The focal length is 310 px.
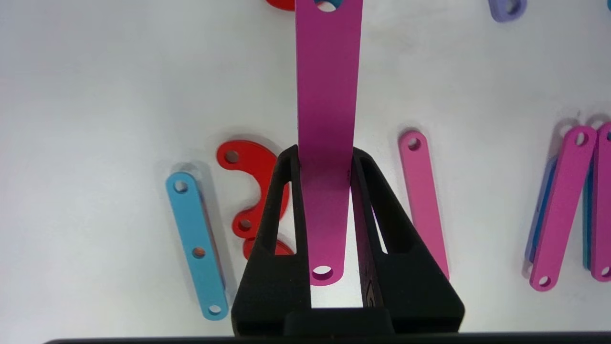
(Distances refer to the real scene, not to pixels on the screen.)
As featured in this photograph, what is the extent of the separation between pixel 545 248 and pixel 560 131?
8.8cm

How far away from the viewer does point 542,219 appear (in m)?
0.226

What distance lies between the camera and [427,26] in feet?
0.638

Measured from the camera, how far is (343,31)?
9.8 cm

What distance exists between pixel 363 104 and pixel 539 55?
0.120 meters

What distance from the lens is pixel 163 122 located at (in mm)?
205

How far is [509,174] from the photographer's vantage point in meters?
0.223

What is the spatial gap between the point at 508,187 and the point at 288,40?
7.46 inches

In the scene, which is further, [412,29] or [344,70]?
[412,29]

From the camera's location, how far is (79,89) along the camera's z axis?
0.198m

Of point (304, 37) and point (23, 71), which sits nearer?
point (304, 37)

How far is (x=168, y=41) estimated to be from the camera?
19.2 centimetres

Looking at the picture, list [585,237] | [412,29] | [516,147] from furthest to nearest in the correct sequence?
[585,237] > [516,147] > [412,29]

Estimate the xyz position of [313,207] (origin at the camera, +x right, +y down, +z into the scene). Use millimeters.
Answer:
(5, 16, 129)

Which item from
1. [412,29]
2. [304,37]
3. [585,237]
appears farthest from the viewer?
[585,237]

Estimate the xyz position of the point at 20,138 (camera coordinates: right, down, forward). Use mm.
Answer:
(-190, -21, 206)

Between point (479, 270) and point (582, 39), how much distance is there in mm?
176

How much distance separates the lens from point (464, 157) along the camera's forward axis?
21.8cm

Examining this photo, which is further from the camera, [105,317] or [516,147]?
[105,317]

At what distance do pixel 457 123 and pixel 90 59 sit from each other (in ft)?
0.804

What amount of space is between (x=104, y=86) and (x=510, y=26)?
265 mm

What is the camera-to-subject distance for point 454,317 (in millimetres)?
64

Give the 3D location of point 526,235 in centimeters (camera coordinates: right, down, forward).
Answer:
(17.5, 5.1, 23.7)
